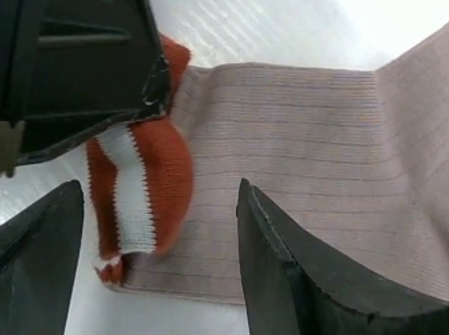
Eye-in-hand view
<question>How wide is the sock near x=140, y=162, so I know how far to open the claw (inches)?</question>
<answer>roughly 1.2 inches</answer>
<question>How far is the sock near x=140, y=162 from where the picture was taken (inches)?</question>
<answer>roughly 6.3 inches</answer>
